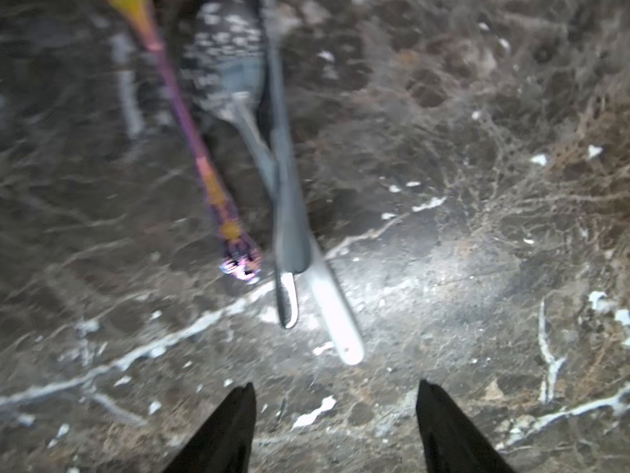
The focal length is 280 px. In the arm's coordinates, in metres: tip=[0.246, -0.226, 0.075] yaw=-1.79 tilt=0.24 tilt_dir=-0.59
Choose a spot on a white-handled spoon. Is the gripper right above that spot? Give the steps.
White-handled spoon: pixel (334, 306)
Where the gripper would land: (322, 309)
Offset right in the picture ~ 0.006 m
Offset up in the picture ~ 0.001 m
Picture right, in the arm's axes = (cos(yaw), sin(yaw)) = (cos(-1.79), sin(-1.79)) = (-0.217, -0.976)
Picture up, in the arm's axes = (-sin(yaw), cos(yaw)) = (0.976, -0.217)
Move = offset right * picture right + offset up * picture up = 0.006 * (-0.217, -0.976) + 0.001 * (0.976, -0.217) = (0.000, -0.006) m
Goal = tip + move = (0.246, -0.226) + (0.000, -0.006) = (0.246, -0.232) m
Distance to move = sqrt(0.000**2 + (-0.006)**2) = 0.006 m
Lined up (within 0.02 m)? 0.006 < 0.02, so yes
